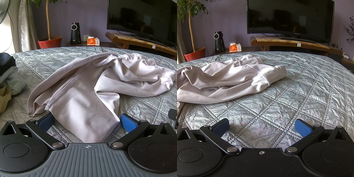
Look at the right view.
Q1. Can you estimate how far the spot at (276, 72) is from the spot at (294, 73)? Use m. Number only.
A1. 0.094

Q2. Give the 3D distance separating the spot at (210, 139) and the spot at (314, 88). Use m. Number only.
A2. 0.242

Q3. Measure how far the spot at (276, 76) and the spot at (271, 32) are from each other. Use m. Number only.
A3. 0.666

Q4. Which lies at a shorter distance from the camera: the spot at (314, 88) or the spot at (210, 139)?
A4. spot at (210, 139)

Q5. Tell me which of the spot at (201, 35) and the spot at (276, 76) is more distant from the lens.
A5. spot at (201, 35)

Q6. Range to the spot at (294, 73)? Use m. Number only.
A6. 0.266

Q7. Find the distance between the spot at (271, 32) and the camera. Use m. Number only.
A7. 0.660

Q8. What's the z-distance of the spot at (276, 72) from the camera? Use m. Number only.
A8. 0.203

